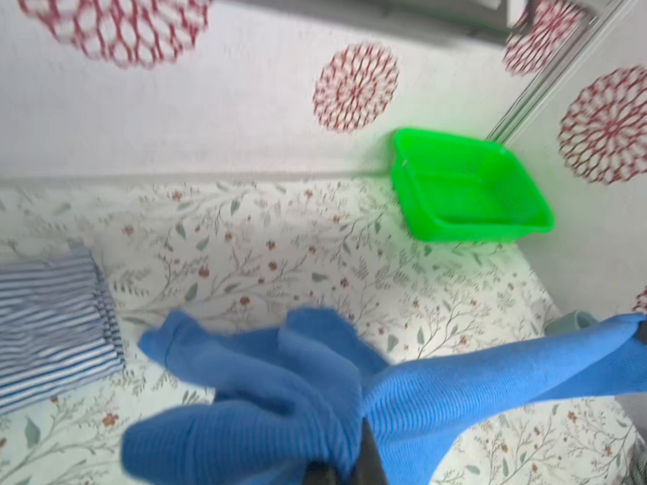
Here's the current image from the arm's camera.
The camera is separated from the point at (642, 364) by 23.8 cm.
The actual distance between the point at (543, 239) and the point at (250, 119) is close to 73.1 cm.
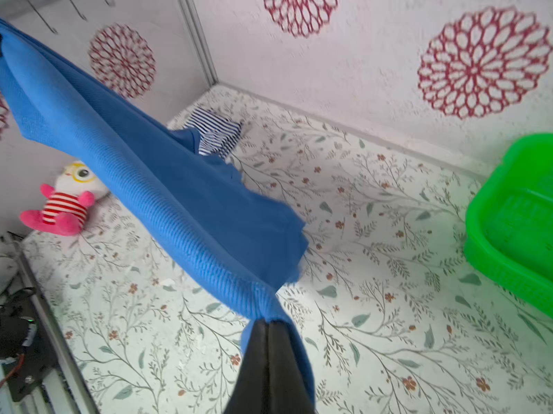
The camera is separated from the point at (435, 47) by 40.8 cm.
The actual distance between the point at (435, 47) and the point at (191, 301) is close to 60.9 cm.
